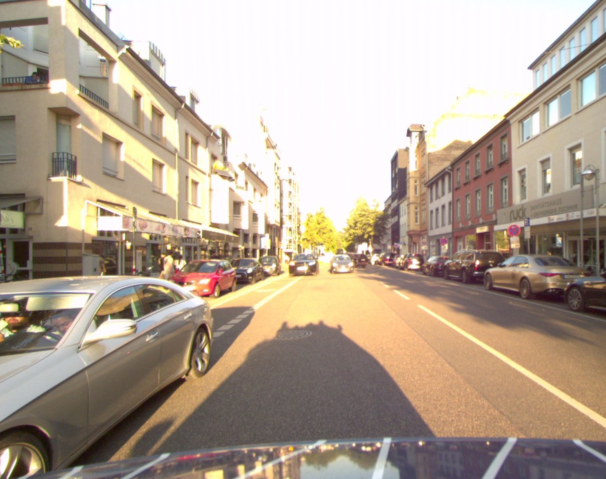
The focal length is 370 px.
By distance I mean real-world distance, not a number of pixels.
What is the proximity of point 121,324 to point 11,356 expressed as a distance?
0.97 meters

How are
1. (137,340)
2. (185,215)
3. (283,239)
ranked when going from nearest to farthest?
(137,340)
(185,215)
(283,239)

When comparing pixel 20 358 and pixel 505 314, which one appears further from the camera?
pixel 505 314

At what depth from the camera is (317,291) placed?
16262 millimetres

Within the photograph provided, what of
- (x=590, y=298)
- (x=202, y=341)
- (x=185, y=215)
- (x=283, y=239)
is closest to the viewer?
(x=202, y=341)

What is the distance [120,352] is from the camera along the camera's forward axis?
3.23 meters

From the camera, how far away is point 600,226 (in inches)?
415

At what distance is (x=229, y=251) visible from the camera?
3466 centimetres

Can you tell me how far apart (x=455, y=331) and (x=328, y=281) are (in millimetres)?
14310

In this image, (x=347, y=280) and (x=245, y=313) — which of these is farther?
(x=347, y=280)

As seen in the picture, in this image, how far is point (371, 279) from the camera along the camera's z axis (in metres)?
21.8

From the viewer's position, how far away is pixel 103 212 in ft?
51.2

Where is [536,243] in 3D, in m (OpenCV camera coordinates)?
(12.33, 0.18, 17.36)

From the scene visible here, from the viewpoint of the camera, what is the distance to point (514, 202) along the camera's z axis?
20194 mm

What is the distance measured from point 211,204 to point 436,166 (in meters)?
25.7

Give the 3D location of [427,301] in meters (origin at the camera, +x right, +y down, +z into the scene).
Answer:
(4.04, 2.01, 11.32)

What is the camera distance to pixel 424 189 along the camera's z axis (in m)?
44.1

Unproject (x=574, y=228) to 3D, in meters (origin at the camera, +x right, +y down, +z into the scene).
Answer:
(11.61, -0.51, 13.72)

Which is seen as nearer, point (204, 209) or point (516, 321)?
point (516, 321)

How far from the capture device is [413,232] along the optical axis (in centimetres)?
4604

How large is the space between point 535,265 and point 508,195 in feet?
41.9

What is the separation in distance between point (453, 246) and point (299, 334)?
28206mm

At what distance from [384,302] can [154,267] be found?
49.4ft
